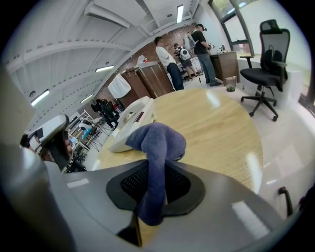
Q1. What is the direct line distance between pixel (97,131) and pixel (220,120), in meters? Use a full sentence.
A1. The distance from pixel (97,131) to pixel (220,120) is 5.176 meters.

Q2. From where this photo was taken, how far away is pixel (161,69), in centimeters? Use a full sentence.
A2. The distance from the camera to pixel (161,69) is 139.1 centimeters.

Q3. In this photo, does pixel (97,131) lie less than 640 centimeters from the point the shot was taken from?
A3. yes

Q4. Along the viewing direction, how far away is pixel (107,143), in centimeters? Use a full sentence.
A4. In camera coordinates, pixel (107,143) has a depth of 35.2 centimeters.

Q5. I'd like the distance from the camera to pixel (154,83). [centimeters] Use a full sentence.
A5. From the viewpoint of this photo, pixel (154,83) is 108.3 centimeters away.

